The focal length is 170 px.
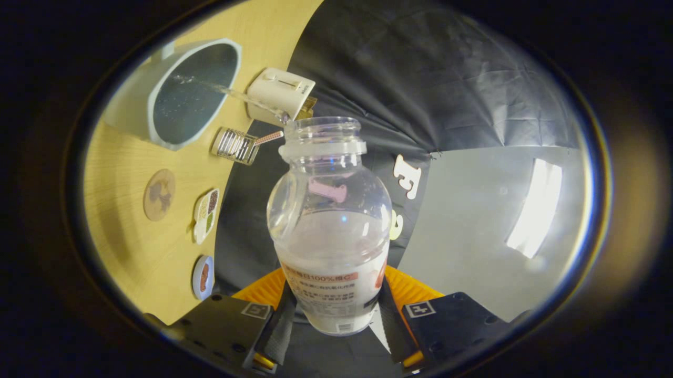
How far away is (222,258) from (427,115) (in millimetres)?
1514

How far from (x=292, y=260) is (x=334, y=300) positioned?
0.118 feet

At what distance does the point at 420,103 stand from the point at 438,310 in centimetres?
112.8

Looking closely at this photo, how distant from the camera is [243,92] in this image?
28.8cm

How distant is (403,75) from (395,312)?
0.990 meters

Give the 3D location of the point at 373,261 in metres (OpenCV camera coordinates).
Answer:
(0.016, 0.037, 0.076)

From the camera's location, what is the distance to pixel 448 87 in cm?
58.7

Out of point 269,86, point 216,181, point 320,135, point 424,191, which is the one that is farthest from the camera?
point 424,191

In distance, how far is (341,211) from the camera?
0.072 meters

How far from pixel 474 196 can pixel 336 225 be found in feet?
5.412

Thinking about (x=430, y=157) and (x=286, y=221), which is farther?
(x=430, y=157)

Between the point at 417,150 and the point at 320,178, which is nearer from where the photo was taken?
the point at 320,178

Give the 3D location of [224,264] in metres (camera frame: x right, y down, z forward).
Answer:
(-0.559, 0.383, 0.631)

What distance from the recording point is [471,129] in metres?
0.887

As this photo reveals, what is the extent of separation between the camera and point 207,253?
0.417m

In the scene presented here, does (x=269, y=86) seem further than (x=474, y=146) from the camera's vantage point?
No

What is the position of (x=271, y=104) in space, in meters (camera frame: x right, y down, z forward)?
(-0.173, -0.261, 0.348)

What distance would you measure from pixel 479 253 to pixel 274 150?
1.790m

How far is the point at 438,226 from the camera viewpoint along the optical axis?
1.393 m

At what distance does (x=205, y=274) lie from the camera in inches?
13.94

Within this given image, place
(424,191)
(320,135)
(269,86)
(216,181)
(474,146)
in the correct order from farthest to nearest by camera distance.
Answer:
(424,191), (474,146), (216,181), (269,86), (320,135)

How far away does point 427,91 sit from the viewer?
0.690 meters

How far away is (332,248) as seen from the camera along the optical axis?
71mm
